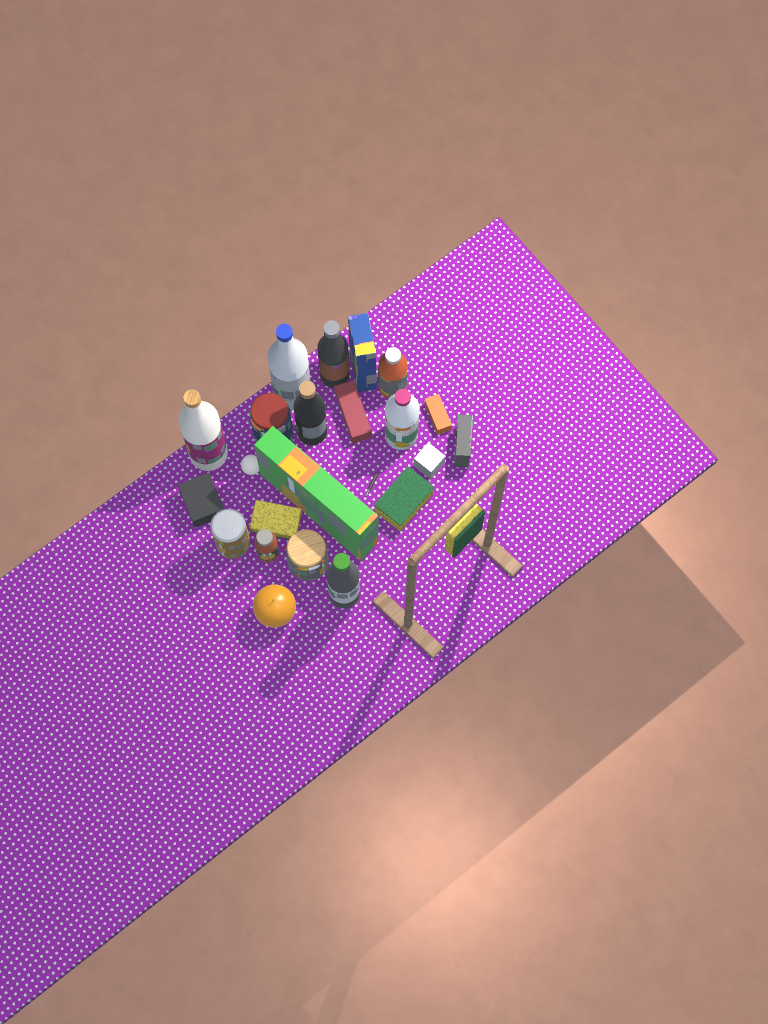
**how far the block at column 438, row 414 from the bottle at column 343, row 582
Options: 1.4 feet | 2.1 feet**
1.4 feet

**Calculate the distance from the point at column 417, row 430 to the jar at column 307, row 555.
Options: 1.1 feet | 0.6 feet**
1.1 feet

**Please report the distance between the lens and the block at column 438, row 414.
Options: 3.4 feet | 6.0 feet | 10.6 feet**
10.6 feet

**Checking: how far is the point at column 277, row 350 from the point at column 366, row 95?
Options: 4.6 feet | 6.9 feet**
4.6 feet

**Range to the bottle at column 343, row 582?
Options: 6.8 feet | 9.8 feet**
9.8 feet

